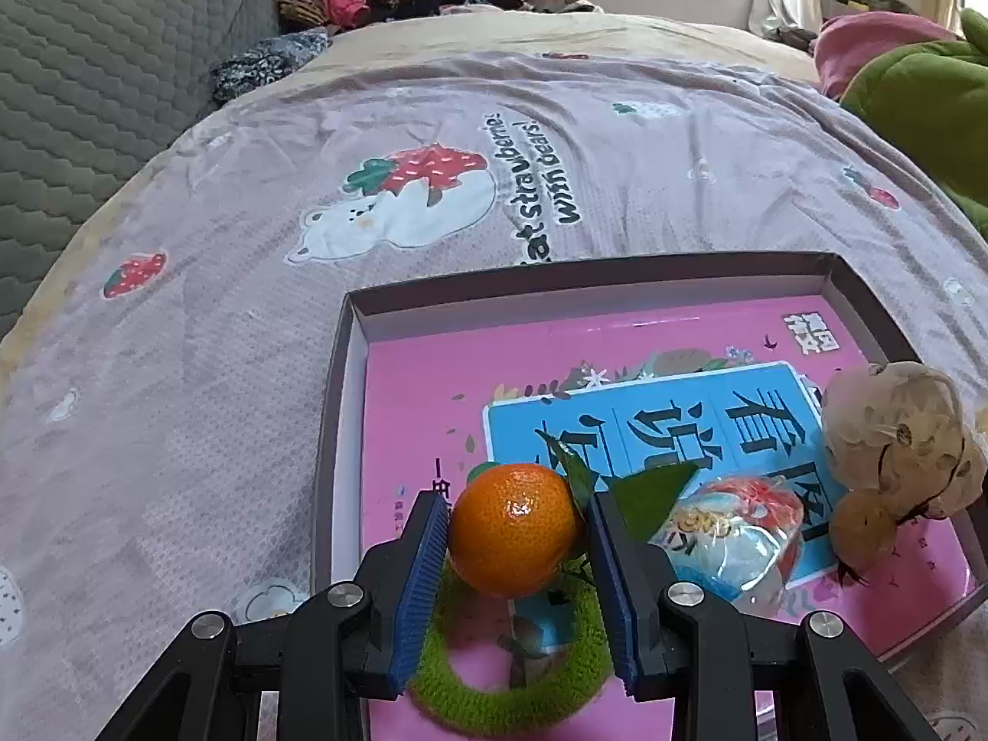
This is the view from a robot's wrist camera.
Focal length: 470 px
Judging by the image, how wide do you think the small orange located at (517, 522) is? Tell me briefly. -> 0.031 meters wide.
